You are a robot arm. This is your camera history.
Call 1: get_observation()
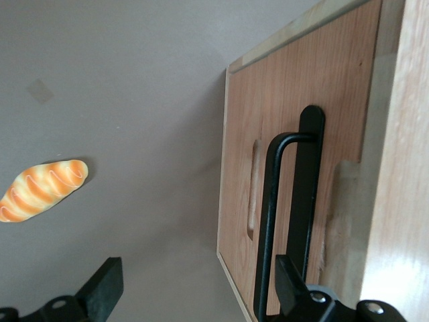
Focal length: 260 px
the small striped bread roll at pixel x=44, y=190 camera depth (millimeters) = 356
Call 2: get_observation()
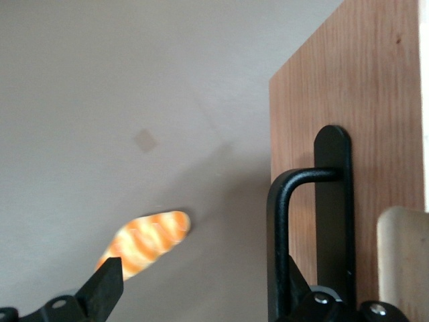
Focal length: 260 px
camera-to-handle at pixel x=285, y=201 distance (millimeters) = 128
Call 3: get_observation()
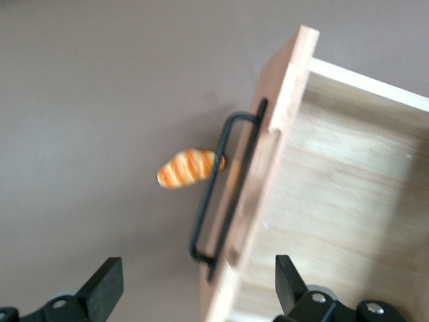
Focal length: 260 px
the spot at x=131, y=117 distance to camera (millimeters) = 505
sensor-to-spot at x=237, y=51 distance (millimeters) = 501
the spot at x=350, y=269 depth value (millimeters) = 376
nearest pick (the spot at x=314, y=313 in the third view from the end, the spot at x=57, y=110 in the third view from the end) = spot at x=314, y=313 in the third view from the end
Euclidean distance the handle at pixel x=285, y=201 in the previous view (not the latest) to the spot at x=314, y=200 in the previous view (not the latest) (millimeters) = 40
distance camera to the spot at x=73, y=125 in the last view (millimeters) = 500
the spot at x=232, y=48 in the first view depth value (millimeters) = 410
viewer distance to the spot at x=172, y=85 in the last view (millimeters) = 502
